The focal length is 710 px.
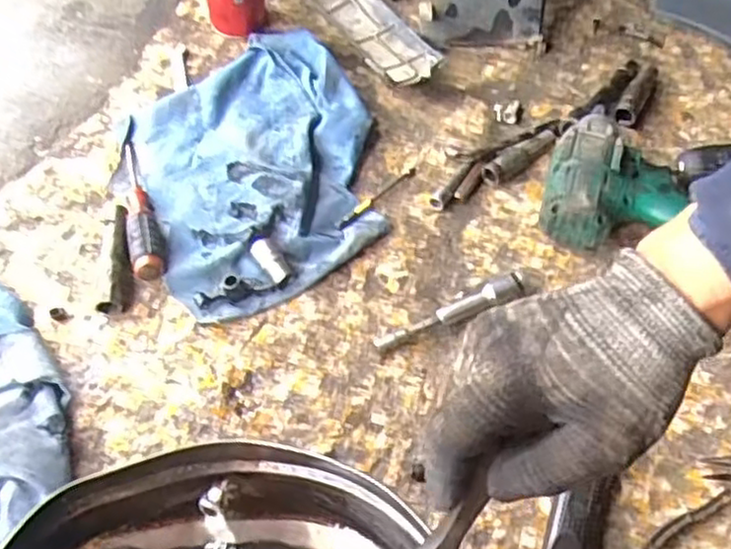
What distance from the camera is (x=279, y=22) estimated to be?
0.77m

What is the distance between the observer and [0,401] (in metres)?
0.50

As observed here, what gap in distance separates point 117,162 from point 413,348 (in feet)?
1.06

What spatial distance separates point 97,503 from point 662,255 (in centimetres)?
35.1

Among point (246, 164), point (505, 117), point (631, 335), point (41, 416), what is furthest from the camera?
point (505, 117)

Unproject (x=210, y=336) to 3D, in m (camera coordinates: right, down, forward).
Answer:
(-0.120, 0.048, 0.554)

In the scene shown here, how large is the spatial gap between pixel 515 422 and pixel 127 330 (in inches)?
14.43

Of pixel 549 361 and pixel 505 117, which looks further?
pixel 505 117

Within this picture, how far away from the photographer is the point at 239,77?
2.255 feet

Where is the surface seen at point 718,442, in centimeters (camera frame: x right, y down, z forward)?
(25.4, 12.1, 51.2)

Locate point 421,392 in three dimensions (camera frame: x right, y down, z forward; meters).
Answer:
(0.042, 0.088, 0.532)

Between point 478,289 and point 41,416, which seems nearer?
point 41,416

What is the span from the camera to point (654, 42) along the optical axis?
0.76 metres

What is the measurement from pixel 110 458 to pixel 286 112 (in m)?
0.35

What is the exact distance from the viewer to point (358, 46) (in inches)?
29.08

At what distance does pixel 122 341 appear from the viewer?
1.808ft

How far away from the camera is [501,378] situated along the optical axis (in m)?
0.28

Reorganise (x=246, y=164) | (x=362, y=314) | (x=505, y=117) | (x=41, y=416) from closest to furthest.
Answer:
(x=41, y=416) < (x=362, y=314) < (x=246, y=164) < (x=505, y=117)

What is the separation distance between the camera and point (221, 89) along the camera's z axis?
0.68m

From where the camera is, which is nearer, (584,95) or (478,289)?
(478,289)

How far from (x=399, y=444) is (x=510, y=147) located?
11.86 inches

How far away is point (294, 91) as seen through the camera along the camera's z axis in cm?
68.1

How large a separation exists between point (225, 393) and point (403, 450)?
0.452ft
